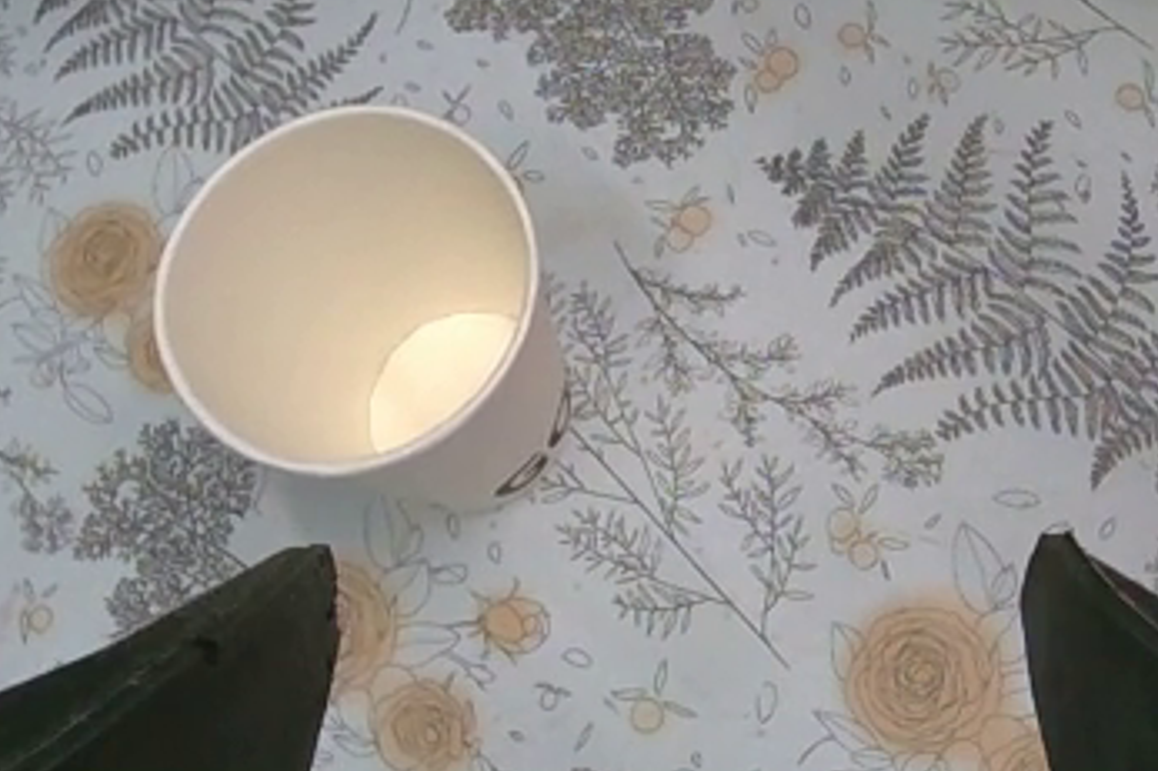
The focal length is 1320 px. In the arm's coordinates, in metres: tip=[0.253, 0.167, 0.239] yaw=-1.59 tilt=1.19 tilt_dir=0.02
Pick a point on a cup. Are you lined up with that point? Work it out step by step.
Cup: at (352, 318)
Going straight down, the gripper lands at: (774, 728)
Gap right in the picture: about -0.116 m
Gap up in the picture: about 0.112 m
Picture right, in the arm's axes = (cos(yaw), sin(yaw)) = (cos(-1.59), sin(-1.59)) = (-0.019, -1.000)
Picture up, in the arm's axes = (-sin(yaw), cos(yaw)) = (1.000, -0.019)
Move = gap right * picture right + gap up * picture up = -0.116 * (-0.019, -1.000) + 0.112 * (1.000, -0.019) = (0.114, 0.114) m
New position = tip + move = (0.253, 0.167) + (0.114, 0.114) = (0.367, 0.281) m
Distance to move = sqrt(0.114^2 + 0.114^2) = 0.161 m
Lined up (within 0.02 m)? 0.161 >= 0.02, so no
